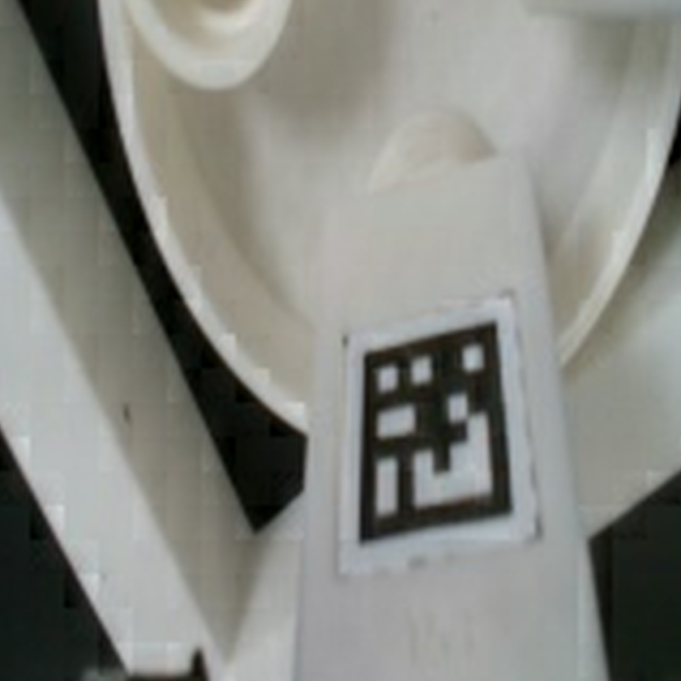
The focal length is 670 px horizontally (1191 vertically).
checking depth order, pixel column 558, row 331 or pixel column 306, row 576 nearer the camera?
pixel column 306, row 576
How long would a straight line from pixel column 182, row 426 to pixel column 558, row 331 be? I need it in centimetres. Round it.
8 centimetres
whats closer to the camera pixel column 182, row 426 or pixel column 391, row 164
pixel column 391, row 164
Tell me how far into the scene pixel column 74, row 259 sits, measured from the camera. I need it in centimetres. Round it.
14 centimetres
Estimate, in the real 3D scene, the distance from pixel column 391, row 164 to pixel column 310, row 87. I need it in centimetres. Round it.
2 centimetres
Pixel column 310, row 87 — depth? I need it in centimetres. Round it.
14 centimetres
